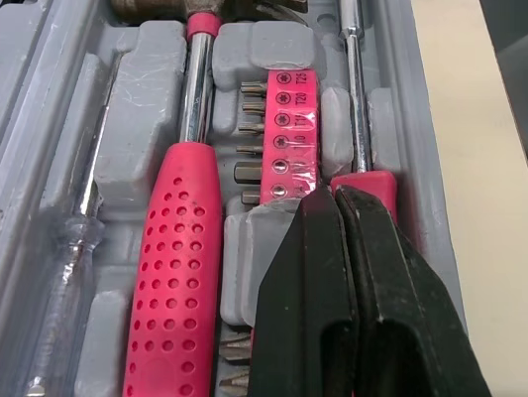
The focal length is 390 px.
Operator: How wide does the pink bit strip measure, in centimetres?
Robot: 1.6
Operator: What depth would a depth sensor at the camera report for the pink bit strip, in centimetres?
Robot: 11.7
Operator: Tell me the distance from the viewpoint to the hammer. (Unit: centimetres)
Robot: 10.5
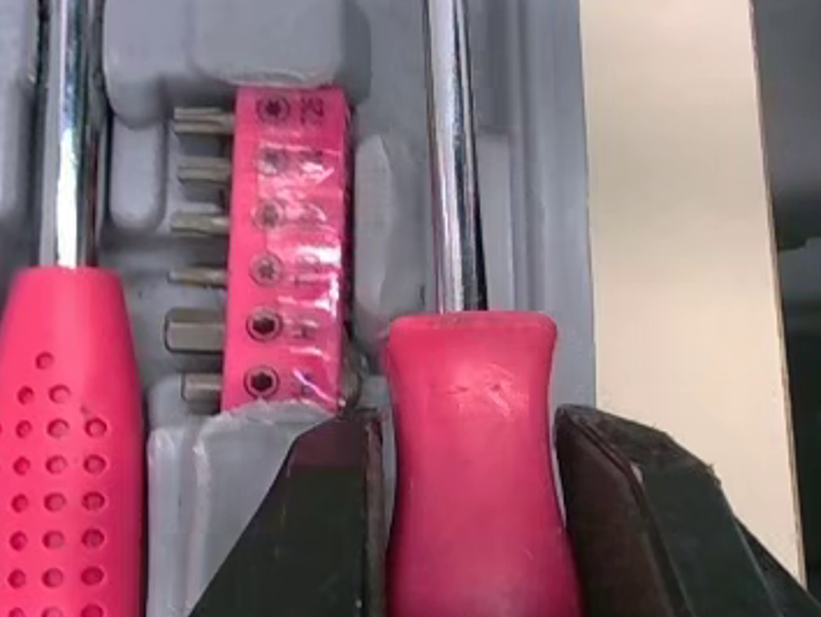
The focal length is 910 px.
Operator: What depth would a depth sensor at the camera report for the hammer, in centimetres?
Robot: 11.5
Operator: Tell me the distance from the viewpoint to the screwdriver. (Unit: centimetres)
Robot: 9.0
